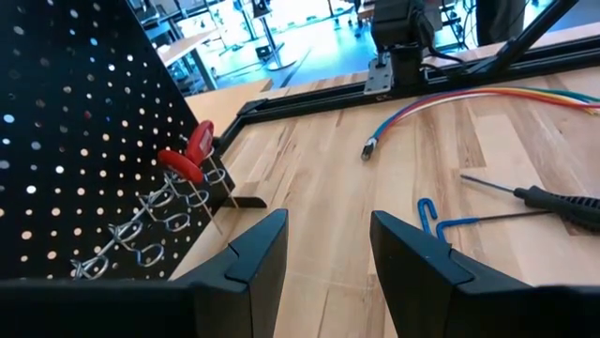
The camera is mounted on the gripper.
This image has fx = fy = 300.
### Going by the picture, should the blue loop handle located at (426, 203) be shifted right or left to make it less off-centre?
Left.

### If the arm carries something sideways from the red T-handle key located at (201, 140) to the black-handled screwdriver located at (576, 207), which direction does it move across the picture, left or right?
Right.

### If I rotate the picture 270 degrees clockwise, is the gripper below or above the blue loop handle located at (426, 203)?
Below.

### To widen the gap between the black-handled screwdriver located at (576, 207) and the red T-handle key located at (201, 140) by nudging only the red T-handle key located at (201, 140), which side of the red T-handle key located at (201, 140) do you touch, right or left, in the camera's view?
Right.

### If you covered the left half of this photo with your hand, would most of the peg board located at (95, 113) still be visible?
No.

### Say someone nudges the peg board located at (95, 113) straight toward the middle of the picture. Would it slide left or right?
Right.

